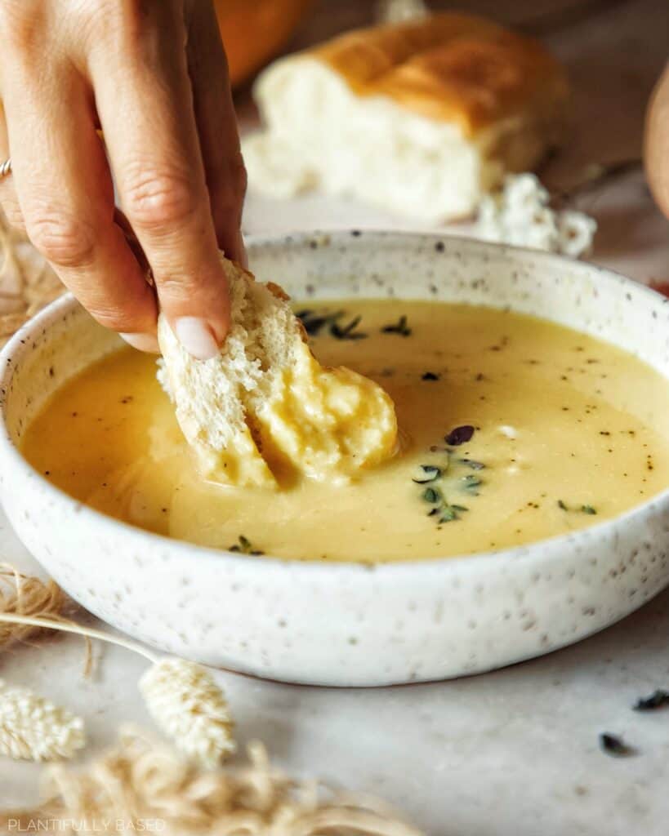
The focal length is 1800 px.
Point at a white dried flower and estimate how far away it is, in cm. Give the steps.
Position in the image: (532, 219)
Endpoints: (481, 202), (592, 239)
Size in pixels = √((592 - 481)² + (239 - 202)²) = 117 px
Real size ≈ 4.3 cm
Distance = focal length × real size / size in pixels = 1800 × 4.3 / 117 = 66.2 cm
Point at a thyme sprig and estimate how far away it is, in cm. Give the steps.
Position in the image: (444, 473)
Endpoints: (437, 524), (465, 425)
Size in pixels = √((465 - 437)² + (524 - 425)²) = 103 px
Real size ≈ 2.8 cm
Distance = focal length × real size / size in pixels = 1800 × 2.8 / 103 = 48.9 cm
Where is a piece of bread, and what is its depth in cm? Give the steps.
Position in the image: (409, 115)
Endpoints: (243, 143), (567, 93)
Size in pixels = √((567 - 243)² + (143 - 93)²) = 328 px
Real size ≈ 13.1 cm
Distance = focal length × real size / size in pixels = 1800 × 13.1 / 328 = 71.9 cm
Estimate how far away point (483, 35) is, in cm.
74.5
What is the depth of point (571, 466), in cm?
50.0
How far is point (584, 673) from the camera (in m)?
0.478
